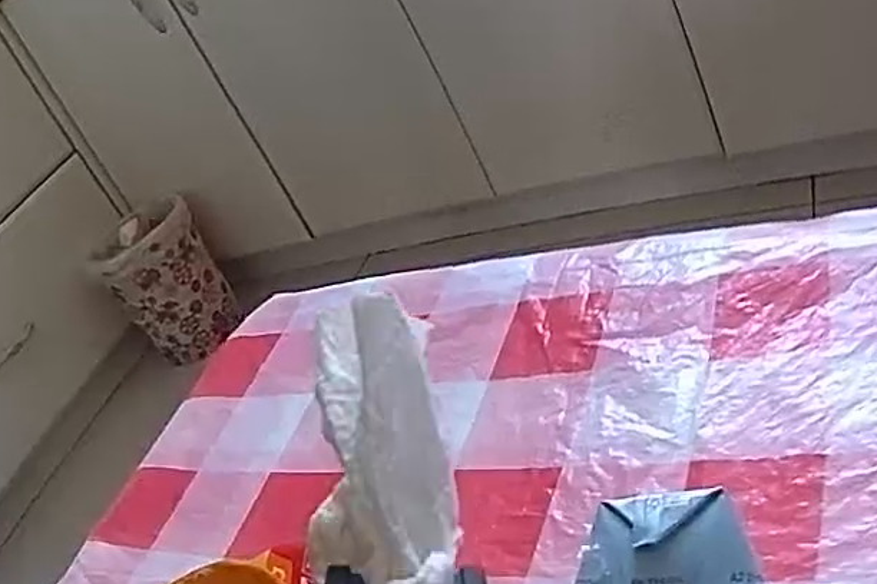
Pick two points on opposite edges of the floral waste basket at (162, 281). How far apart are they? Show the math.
Real size ≈ 19.1 cm
Opposite edges: (128, 318), (210, 251)
Size in pixels = √((210 - 128)² + (318 - 251)²) = 106 px
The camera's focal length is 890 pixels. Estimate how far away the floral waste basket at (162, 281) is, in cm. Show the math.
Distance from the camera = focal length · real size / size in pixels = 890 · 19.1 / 106 = 160.4 cm
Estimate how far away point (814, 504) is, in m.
0.289
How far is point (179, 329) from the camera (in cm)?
154.8
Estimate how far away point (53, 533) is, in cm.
136.2
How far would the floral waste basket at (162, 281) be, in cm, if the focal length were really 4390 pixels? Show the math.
Distance from the camera = focal length · real size / size in pixels = 4390 · 19.1 / 106 = 791.0 cm
